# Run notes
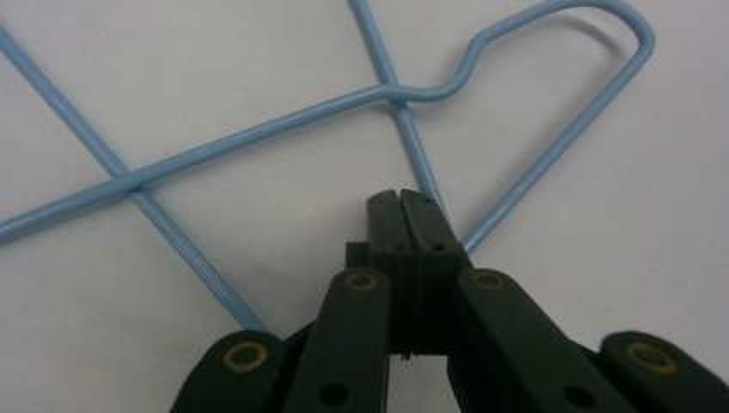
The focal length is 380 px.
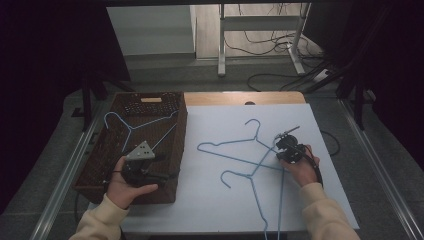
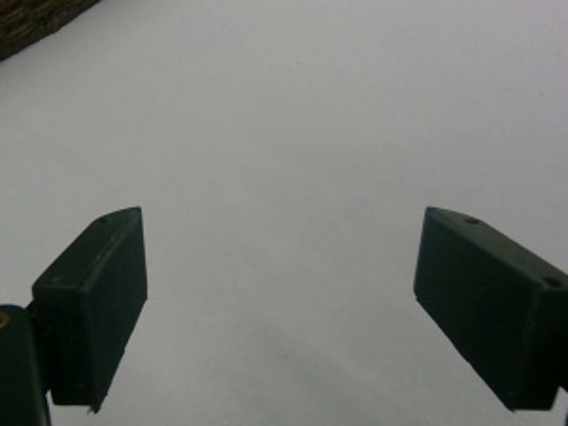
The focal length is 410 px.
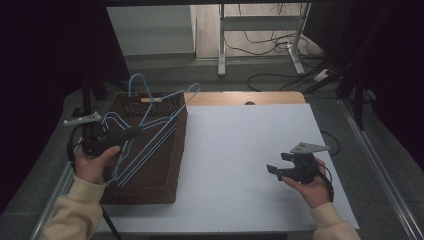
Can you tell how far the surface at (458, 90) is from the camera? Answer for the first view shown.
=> 11.9 centimeters.
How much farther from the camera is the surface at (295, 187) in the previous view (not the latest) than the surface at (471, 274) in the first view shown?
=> 14.2 centimeters.
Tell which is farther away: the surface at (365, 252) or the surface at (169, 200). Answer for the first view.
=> The surface at (169, 200).
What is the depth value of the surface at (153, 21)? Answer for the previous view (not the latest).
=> 31.1 centimeters.
